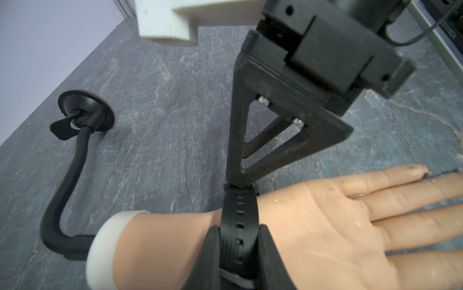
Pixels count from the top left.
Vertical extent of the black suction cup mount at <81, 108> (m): 0.067
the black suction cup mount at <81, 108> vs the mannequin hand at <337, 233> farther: black suction cup mount
